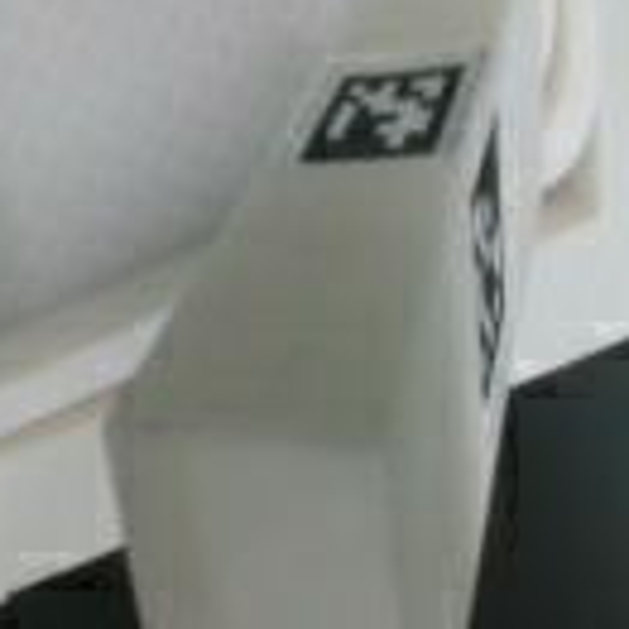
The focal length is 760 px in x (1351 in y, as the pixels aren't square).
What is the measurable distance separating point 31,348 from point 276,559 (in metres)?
0.132

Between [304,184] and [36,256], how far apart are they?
0.118m

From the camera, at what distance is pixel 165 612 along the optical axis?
3.20 inches

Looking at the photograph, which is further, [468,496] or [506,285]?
[506,285]

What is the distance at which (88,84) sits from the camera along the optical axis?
0.191 m

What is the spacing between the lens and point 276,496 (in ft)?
0.238

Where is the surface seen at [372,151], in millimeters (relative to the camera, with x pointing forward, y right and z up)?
(105, 8, 13)

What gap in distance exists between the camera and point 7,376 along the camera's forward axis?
181 mm

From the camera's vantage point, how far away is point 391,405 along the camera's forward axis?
71 millimetres

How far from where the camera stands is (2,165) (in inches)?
7.58

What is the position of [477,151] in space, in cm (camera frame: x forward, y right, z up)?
(10.5, 2.3, 1.3)

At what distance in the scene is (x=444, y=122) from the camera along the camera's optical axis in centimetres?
10.6

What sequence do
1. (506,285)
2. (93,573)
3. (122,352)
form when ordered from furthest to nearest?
1. (93,573)
2. (122,352)
3. (506,285)

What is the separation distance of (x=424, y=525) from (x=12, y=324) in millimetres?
152

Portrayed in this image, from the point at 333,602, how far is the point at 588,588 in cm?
19.3

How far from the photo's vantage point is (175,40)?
0.627ft

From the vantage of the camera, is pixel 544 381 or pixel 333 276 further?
pixel 544 381
